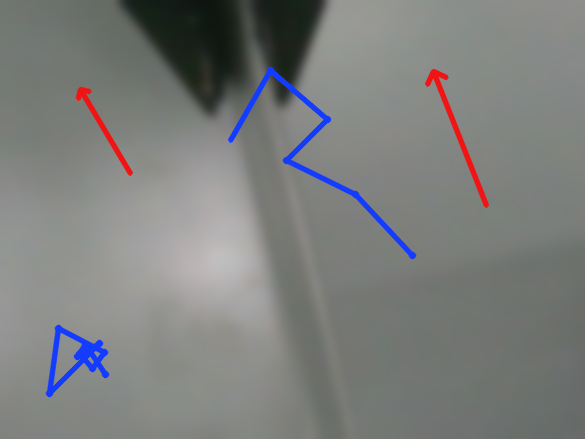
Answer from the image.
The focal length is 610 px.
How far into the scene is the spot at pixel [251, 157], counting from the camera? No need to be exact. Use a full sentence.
The spot at pixel [251, 157] lies at roughly 104 millimeters from the camera.
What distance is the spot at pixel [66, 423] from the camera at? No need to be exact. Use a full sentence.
Relative to the camera, the spot at pixel [66, 423] sits at a depth of 128 millimeters.
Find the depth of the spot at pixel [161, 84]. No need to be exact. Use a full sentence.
The spot at pixel [161, 84] appears at a camera distance of 102 millimeters.
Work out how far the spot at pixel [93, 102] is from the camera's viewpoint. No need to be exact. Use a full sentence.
Relative to the camera, the spot at pixel [93, 102] sits at a depth of 104 millimeters.
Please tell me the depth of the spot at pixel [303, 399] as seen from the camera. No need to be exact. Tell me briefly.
The depth at the spot at pixel [303, 399] is 127 millimeters.
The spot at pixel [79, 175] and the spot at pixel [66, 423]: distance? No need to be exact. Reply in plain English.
Straight-line distance, the spot at pixel [79, 175] to the spot at pixel [66, 423]: 56 millimeters.
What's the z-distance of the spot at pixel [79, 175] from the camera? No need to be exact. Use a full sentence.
From the lens, the spot at pixel [79, 175] is about 109 millimeters away.
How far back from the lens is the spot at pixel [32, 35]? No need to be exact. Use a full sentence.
The spot at pixel [32, 35] has a depth from the camera of 99 millimeters.
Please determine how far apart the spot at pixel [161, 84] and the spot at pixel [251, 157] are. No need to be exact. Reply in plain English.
Straight-line distance, the spot at pixel [161, 84] to the spot at pixel [251, 157]: 19 millimeters.
